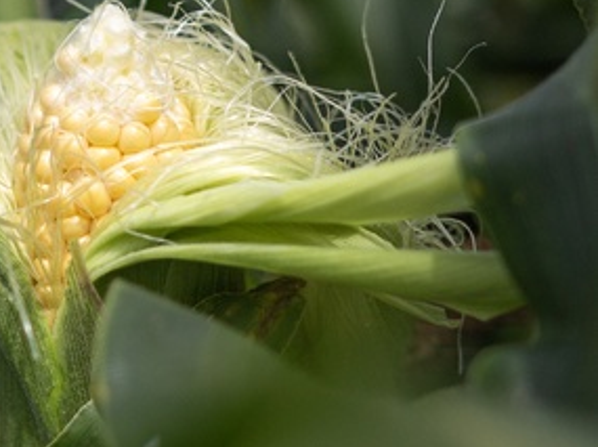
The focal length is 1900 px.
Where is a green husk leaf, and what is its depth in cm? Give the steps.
Pixel: (338, 265)
Endpoints: (99, 257), (519, 294)
Size in the image = √((519 - 99)² + (294 - 257)²) = 422 px
True size ≈ 9.1 cm
Depth = focal length · true size / size in the image = 1900 · 9.1 / 422 = 41.0 cm
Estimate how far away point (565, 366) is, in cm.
33.9
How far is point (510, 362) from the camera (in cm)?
33.9
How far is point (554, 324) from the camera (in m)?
0.34
